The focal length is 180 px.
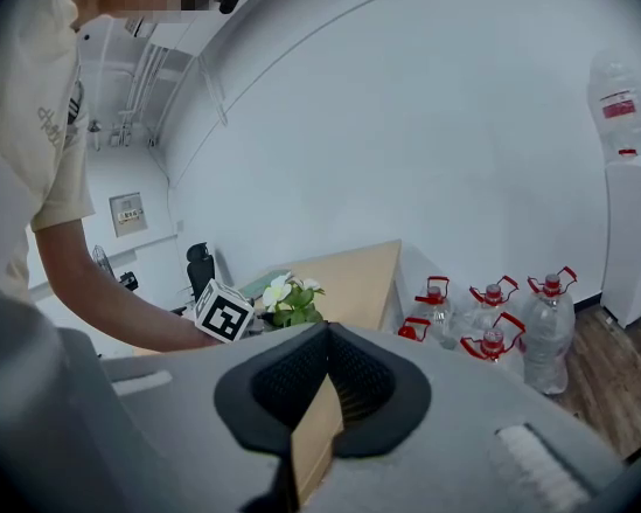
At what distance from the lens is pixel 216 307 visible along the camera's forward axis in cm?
22.9

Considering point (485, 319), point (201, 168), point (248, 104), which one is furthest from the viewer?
point (201, 168)

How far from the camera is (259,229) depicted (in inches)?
52.66

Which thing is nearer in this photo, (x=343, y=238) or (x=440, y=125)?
(x=440, y=125)

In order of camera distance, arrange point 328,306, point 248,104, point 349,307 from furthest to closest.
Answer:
1. point 248,104
2. point 328,306
3. point 349,307

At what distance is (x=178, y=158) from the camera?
5.631ft

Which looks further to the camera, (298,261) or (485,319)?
(298,261)

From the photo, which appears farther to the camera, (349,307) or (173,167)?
(173,167)

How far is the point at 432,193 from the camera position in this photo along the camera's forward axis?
698 mm

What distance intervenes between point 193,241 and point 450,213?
2664 millimetres

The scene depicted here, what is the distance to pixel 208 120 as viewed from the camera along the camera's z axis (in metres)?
1.24

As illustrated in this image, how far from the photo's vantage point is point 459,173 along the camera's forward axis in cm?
60.5

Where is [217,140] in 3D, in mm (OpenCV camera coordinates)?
(-923, -998, 1257)

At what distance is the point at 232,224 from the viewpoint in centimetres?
150.0

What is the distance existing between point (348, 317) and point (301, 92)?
1179 millimetres

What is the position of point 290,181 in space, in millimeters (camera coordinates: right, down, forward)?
(-195, -469, 1050)

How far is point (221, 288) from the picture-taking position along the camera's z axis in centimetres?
25.1

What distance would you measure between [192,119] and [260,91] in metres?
1.14

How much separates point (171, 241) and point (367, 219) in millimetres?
2668

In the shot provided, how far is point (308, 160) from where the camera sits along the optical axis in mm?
937

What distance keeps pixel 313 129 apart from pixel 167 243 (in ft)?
8.22

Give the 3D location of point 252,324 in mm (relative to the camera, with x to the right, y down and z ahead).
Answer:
(-111, 112, 275)

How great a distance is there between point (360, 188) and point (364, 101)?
456 millimetres
